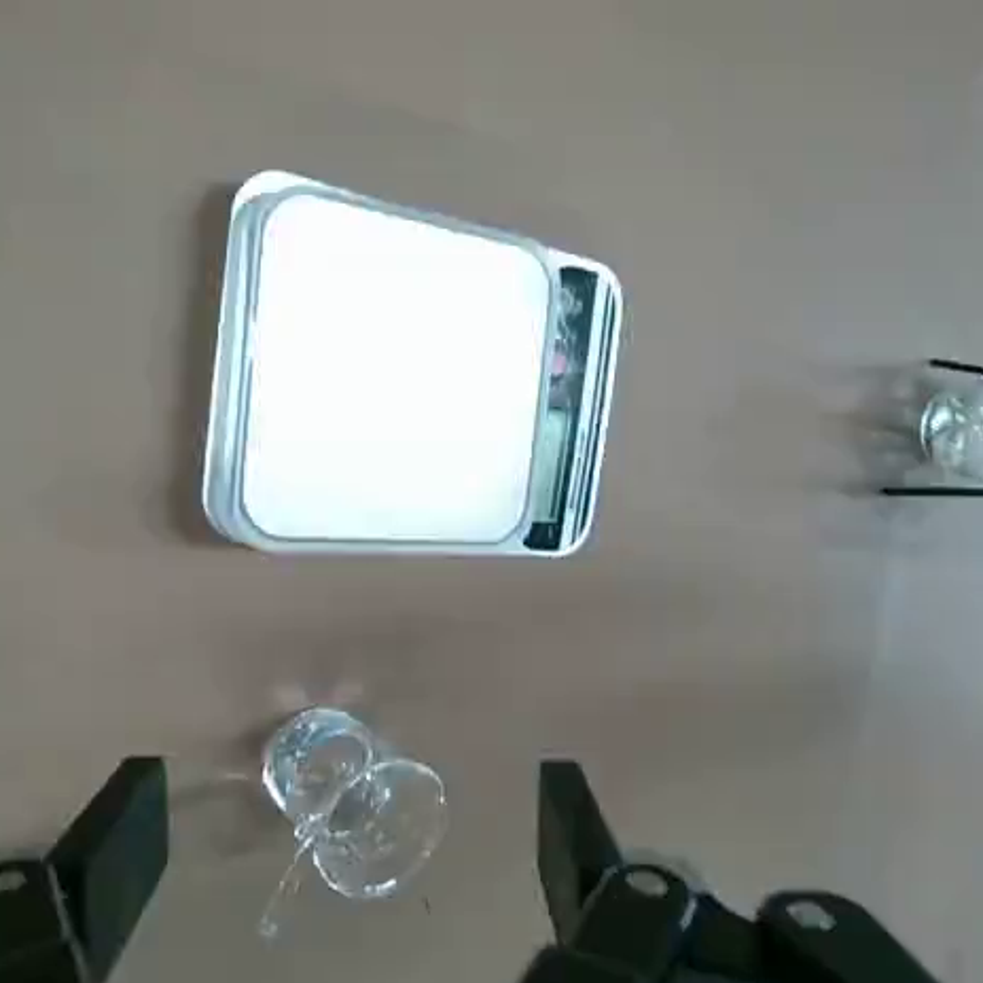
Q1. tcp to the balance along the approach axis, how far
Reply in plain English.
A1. The approach-axis offset between the TCP and the balance is 20 centimetres.

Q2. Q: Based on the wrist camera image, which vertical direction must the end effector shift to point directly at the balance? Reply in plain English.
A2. To line up on the balance, the camera view shows the gripper should go up.

